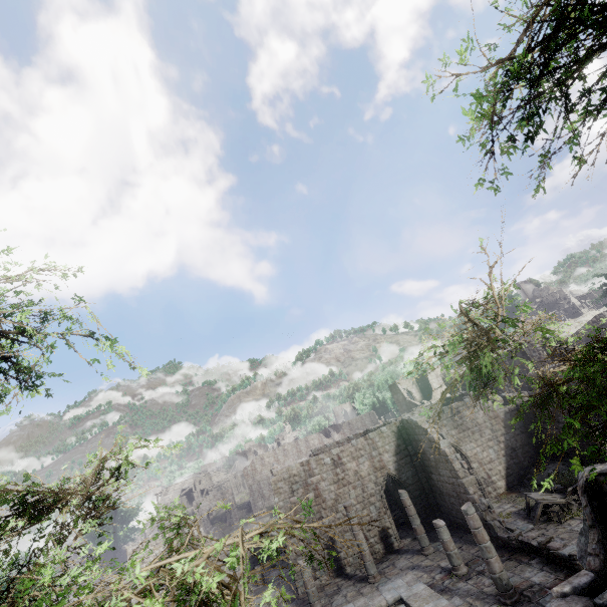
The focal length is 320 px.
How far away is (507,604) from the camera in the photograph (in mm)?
11940

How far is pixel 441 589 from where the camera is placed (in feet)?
47.4

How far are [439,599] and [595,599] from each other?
12.4m

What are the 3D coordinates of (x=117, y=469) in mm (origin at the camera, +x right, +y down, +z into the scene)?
(-2447, 2189, 4134)

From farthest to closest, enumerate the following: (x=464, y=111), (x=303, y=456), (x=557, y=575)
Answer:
(x=303, y=456), (x=557, y=575), (x=464, y=111)

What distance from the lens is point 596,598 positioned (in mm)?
4280

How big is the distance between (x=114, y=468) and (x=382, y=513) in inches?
887

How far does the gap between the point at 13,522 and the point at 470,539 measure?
2200 centimetres

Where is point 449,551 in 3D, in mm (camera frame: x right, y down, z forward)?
(7068, 12020, 15384)

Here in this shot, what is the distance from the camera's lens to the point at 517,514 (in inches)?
749

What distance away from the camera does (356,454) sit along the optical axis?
74.8 feet

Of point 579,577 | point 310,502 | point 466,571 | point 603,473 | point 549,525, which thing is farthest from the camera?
point 549,525

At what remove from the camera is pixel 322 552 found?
20105mm

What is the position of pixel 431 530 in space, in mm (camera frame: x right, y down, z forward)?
(8492, 15082, 21100)

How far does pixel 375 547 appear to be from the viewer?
20.5 m

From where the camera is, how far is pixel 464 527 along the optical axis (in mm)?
19110

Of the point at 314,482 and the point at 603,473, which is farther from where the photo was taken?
the point at 314,482

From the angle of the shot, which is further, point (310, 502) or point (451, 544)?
point (451, 544)

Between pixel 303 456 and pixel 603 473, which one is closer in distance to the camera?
pixel 603 473

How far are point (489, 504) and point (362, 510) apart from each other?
26.2 feet

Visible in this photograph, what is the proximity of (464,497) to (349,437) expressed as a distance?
48.7 feet

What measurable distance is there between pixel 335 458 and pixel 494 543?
9822mm

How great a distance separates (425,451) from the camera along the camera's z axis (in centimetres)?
2129
